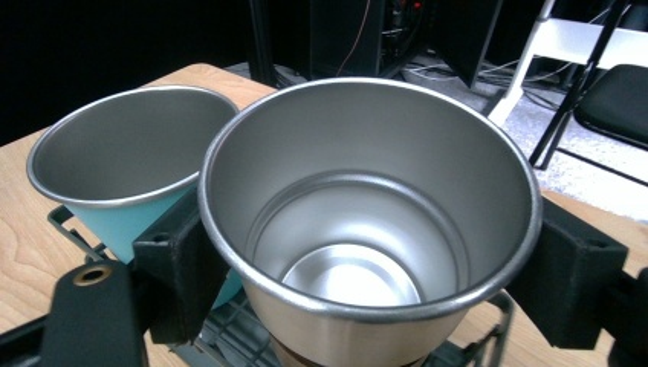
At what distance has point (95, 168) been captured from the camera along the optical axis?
0.163m

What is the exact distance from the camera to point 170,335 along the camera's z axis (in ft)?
0.229

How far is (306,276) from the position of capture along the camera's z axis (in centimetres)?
12.1

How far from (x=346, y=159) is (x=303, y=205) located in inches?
0.88

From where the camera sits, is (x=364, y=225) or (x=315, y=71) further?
(x=315, y=71)

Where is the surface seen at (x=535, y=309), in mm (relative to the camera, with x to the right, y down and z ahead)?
(48, 29, 75)

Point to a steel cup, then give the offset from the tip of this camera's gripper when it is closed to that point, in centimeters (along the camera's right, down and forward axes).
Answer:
[367,222], offset (0.8, 0.8, 1.3)

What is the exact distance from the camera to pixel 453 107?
9.0 cm

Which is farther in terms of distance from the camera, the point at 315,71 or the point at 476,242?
the point at 315,71

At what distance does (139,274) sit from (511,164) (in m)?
0.084

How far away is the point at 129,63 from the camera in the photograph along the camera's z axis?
118.7 cm

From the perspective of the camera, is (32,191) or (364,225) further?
(32,191)

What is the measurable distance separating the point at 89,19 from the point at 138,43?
164mm

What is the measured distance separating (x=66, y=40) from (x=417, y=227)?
1.302 m

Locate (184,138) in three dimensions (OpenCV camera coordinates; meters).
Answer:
(-0.079, -0.026, 0.189)

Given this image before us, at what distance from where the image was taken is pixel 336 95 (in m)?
0.096

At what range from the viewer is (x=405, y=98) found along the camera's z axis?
0.096 m

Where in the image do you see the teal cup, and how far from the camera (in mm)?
[126, 176], 181 mm

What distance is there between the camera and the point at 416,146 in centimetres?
10.2
